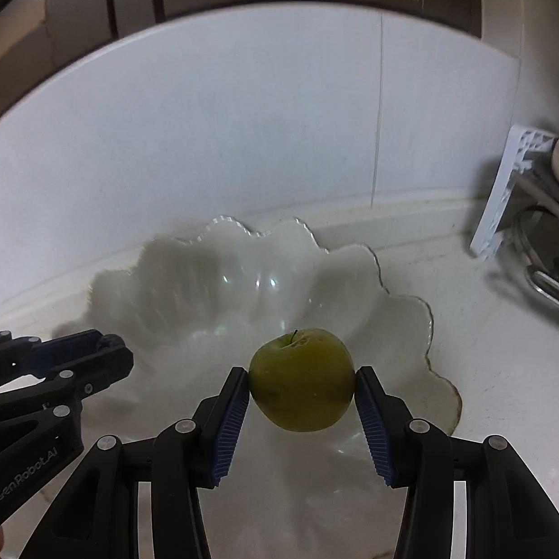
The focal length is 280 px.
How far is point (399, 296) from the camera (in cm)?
17.4
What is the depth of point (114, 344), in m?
0.131
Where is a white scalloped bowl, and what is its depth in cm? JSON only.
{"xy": [301, 504], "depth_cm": 14.0}
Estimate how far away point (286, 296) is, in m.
0.227
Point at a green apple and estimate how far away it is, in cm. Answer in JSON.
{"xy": [301, 373], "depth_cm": 9.7}
